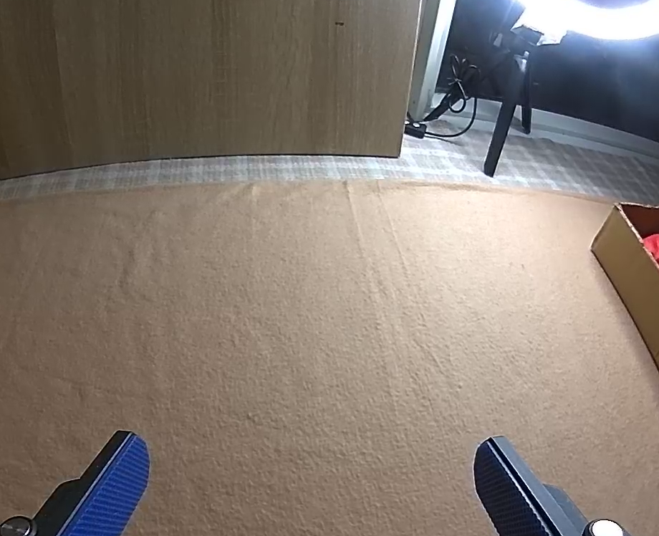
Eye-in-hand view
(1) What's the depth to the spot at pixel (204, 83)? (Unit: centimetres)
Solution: 41.7
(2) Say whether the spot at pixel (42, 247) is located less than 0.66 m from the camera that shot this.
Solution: Yes.
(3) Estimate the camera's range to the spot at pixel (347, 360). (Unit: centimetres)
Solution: 30.5
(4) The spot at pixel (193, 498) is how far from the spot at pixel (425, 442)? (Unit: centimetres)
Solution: 15.2
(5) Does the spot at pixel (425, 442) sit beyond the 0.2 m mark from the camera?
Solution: Yes.
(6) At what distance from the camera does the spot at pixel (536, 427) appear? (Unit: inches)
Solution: 11.1
